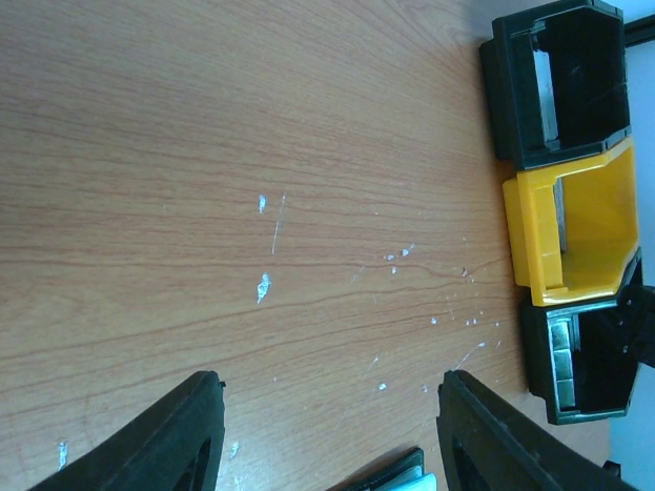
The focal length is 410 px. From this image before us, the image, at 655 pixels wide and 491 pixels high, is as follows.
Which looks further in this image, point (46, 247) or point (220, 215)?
point (220, 215)

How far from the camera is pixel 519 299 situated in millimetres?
405

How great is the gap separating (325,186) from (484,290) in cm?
20.1

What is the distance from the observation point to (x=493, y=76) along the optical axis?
0.353 m

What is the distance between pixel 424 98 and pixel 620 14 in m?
0.271

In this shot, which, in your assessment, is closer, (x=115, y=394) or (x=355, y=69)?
(x=115, y=394)

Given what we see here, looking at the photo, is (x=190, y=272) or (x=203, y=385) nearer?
(x=203, y=385)

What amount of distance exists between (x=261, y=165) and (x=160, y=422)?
0.139 metres

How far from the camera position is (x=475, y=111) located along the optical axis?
34.7 centimetres

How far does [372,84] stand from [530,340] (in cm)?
29.4

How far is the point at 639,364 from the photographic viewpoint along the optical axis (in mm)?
437

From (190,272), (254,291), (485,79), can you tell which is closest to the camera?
(190,272)

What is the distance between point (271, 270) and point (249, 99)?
79 millimetres

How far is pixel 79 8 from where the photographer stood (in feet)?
0.452

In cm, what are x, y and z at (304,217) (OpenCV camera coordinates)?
(-1.2, -1.4, 20.8)

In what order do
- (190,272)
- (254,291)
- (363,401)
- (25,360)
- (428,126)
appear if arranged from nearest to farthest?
(25,360), (190,272), (254,291), (363,401), (428,126)

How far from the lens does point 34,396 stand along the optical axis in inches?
4.97

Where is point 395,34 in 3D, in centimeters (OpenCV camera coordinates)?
(4.5, -13.8, 26.8)

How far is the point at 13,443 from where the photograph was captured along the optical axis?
12.2cm

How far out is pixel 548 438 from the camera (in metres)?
0.063

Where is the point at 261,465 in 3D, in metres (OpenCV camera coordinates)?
(-0.030, 0.100, 0.186)

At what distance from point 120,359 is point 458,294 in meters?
0.248

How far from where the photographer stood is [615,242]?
0.466 metres
